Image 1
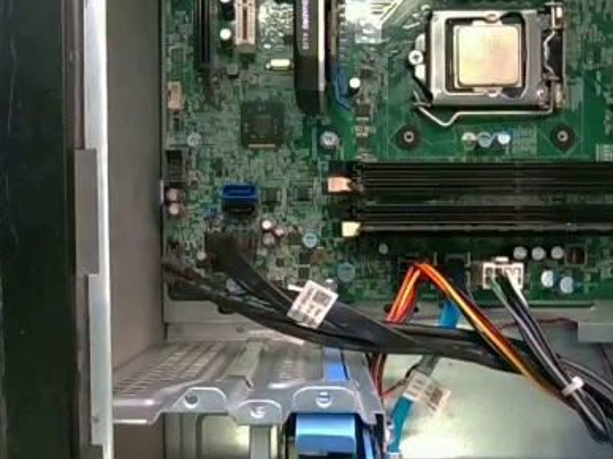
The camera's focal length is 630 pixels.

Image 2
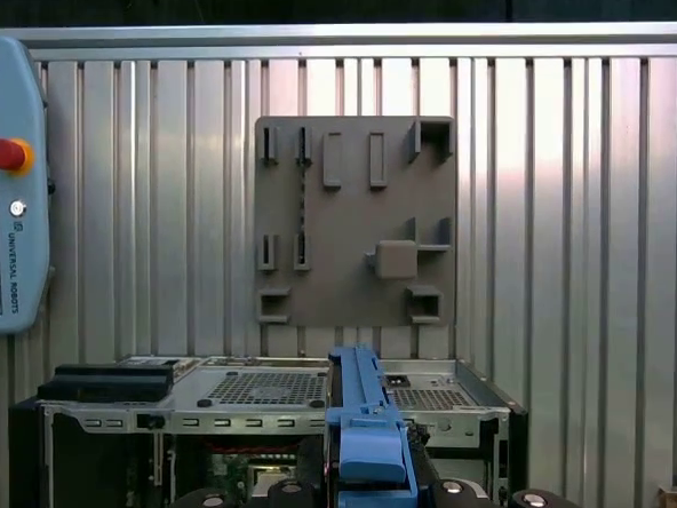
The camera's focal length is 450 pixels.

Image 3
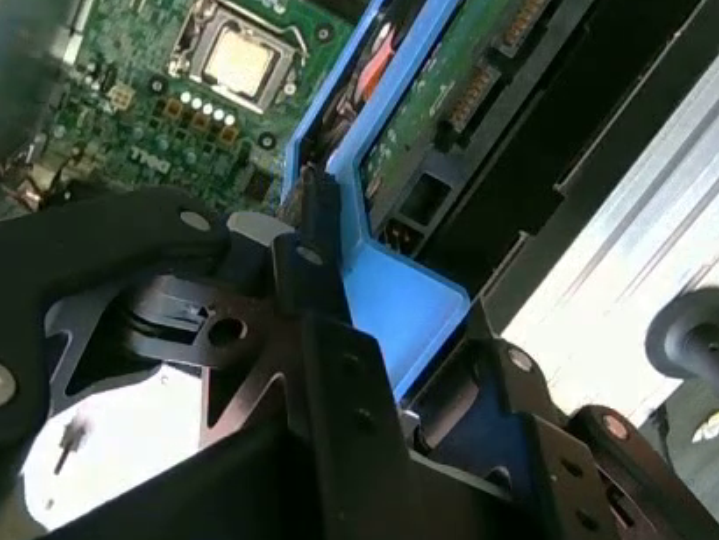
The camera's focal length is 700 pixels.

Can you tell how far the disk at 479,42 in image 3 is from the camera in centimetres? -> Around 12.8 cm.
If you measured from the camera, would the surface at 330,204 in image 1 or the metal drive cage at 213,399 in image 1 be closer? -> The metal drive cage at 213,399 in image 1 is the nearer one.
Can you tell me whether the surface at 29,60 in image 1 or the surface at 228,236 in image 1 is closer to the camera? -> The surface at 29,60 in image 1 is closer.
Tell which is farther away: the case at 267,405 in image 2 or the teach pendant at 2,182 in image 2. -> I'd go with the teach pendant.
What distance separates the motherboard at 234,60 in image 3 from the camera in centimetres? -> Roughly 41.2 cm from the viewpoint.
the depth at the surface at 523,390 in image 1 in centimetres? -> Approximately 32.5 cm.
